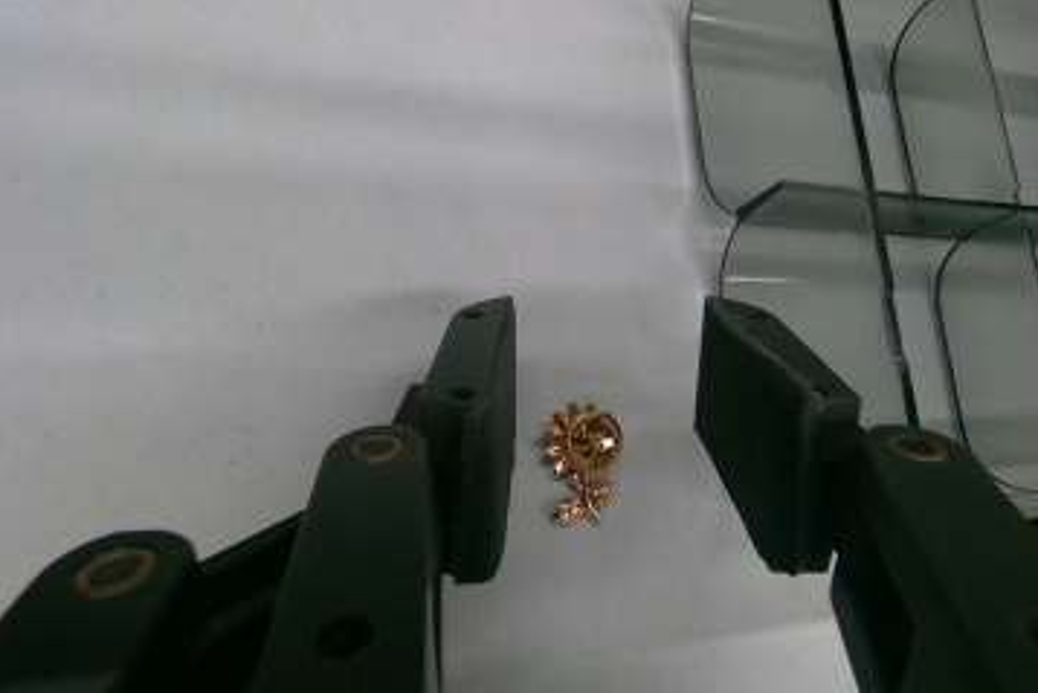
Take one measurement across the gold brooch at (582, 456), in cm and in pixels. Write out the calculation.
Real size: about 2.1 cm
Edge pixels: (582, 404), (582, 517)
Apparent size = 517 - 404 = 113 px
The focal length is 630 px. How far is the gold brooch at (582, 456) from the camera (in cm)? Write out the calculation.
Distance from the camera = focal length * real size / apparent size = 630 * 2.1 / 113 = 11.7 cm
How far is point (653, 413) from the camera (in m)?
0.126
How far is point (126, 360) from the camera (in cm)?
9.9
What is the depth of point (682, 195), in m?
0.138
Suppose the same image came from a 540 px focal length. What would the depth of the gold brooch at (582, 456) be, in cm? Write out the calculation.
Distance from the camera = focal length * real size / apparent size = 540 * 2.1 / 113 = 10.0 cm
